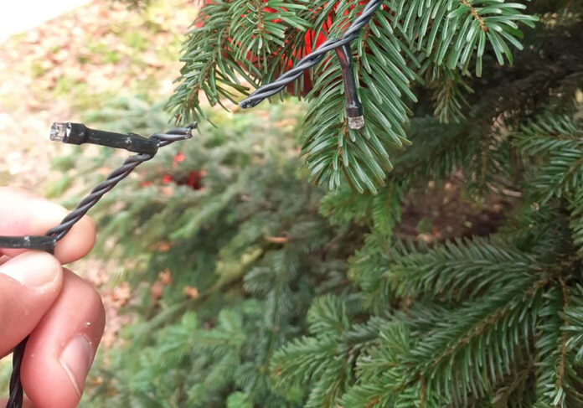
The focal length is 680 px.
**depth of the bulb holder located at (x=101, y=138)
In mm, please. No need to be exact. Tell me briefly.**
Somewhere near 189mm.

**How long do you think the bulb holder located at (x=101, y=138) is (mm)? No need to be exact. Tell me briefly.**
That's around 30mm.

